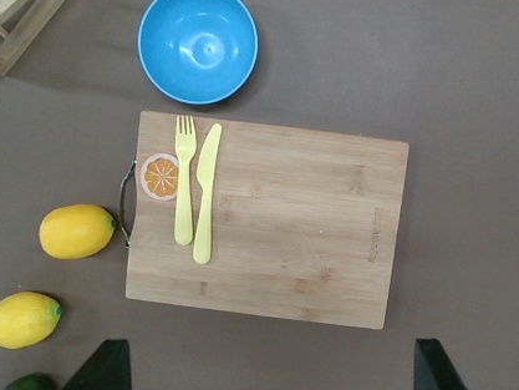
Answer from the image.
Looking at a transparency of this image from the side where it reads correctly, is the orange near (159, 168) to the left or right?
left
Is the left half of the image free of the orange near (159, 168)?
no
